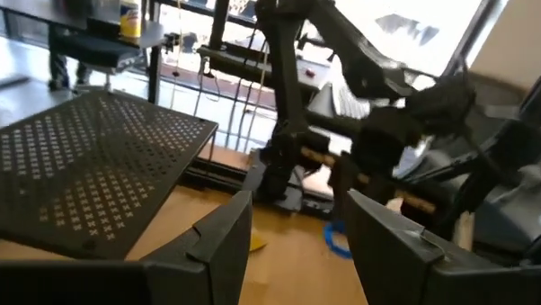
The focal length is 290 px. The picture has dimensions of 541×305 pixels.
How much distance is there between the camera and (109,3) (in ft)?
5.82

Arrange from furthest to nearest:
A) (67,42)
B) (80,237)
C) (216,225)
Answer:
(67,42) > (80,237) > (216,225)

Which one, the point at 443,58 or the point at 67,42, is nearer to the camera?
the point at 67,42

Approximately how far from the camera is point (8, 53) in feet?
9.10

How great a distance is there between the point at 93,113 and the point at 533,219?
2.03m

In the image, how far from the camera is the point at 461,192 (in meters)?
0.55

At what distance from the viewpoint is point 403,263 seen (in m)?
0.07

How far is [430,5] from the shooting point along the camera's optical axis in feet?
9.61

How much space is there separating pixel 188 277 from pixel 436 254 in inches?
1.99

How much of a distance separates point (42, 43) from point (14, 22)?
307 millimetres

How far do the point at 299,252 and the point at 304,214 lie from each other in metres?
0.11

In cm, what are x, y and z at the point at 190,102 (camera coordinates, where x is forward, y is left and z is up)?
(237.8, 65.1, 41.2)

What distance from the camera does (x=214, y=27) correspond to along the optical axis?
1043 mm

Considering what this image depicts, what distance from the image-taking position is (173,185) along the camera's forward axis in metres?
0.36

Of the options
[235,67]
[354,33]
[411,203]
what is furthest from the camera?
[235,67]

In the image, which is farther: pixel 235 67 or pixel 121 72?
pixel 121 72

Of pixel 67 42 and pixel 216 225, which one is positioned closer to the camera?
pixel 216 225

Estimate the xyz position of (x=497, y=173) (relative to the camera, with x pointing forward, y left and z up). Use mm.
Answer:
(509, -401, -36)

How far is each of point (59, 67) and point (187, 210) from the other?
2.72 metres

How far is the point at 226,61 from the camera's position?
3.389 feet

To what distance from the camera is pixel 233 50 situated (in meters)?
1.12

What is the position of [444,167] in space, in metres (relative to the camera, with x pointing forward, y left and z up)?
(0.534, -0.322, -0.028)

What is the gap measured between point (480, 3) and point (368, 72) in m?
3.32
